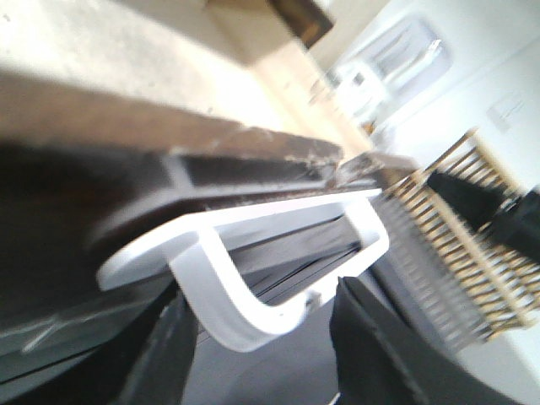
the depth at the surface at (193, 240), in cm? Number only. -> 9.7
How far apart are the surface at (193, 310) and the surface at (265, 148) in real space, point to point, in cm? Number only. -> 4.3
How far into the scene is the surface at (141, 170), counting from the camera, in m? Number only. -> 0.074
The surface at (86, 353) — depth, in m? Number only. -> 0.204
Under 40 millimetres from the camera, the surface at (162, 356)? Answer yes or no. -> no
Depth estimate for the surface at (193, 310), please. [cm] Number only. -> 9.8
